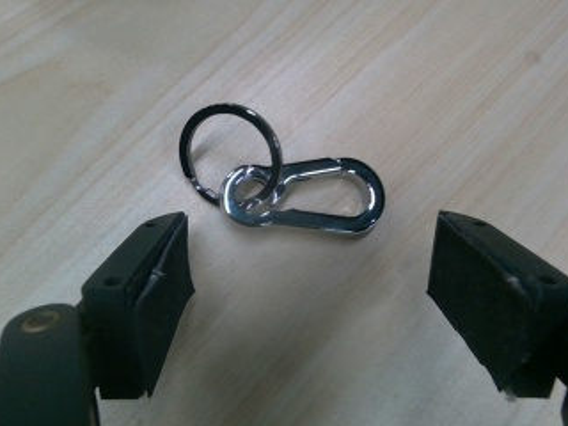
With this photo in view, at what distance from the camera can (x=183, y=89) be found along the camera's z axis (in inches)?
4.75

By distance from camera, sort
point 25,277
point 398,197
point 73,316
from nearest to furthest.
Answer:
point 73,316 < point 25,277 < point 398,197

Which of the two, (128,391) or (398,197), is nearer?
(128,391)

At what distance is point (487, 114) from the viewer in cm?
13.4

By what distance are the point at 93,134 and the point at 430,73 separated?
0.113 metres

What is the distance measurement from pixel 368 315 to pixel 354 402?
2.5 centimetres

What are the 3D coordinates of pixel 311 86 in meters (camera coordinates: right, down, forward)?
(0.009, -0.042, 0.127)

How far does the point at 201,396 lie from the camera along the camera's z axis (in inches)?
4.10

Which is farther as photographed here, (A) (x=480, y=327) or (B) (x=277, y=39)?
(B) (x=277, y=39)

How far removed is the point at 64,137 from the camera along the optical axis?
0.369ft

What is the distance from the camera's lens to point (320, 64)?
12.9 cm

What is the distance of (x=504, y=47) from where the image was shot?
0.141 metres

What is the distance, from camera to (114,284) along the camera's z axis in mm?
65

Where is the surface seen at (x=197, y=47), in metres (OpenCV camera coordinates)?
(-0.028, -0.054, 0.124)

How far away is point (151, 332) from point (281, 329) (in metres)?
0.048

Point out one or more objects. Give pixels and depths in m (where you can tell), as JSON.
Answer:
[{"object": "shiny silver carabiner", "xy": [306, 194], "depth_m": 0.119}, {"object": "dark key ring", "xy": [231, 151]}]

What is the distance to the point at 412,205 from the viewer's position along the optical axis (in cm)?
12.4
